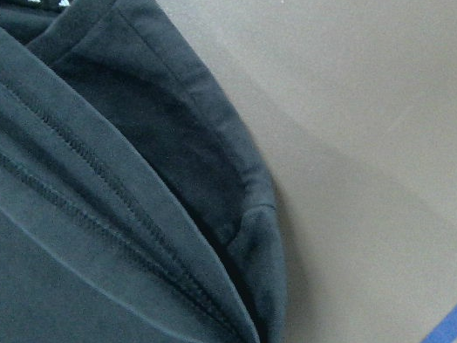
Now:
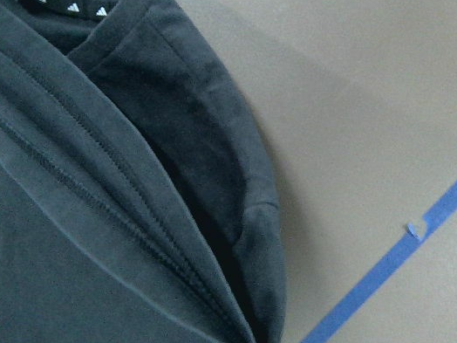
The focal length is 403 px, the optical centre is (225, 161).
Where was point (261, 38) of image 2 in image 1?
[302, 62]
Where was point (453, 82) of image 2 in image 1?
out of view
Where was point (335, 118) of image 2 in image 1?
[388, 152]
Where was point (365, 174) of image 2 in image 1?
[424, 218]
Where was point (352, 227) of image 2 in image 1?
[409, 279]
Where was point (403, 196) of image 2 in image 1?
out of view
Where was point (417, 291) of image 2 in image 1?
out of view
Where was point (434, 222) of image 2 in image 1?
out of view
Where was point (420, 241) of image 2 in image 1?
out of view
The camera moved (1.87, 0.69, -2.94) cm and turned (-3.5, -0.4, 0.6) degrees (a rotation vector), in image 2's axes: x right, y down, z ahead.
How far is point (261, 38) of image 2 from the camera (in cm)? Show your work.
In image 1: (302, 62)
Lens distortion: small
Corrected for the turn = (302, 62) rotated by (3.5, 0.4, -0.6) degrees = (305, 34)
Parallax in x = 305 - 261 = 44 px
Pixels from centre = 305 - 225 = 80 px
Depth = (focal length * move right - pixels from centre * move ahead) / parallax = (403 * 1.87 - 80 * (-2.94)) / 44 = (753.61 - (-235.2)) / 44 = 988.81 / 44 = 22.5 cm
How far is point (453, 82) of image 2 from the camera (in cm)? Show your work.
In image 1: out of view, so can't triangulate
Estimated depth ~ 21.1 cm
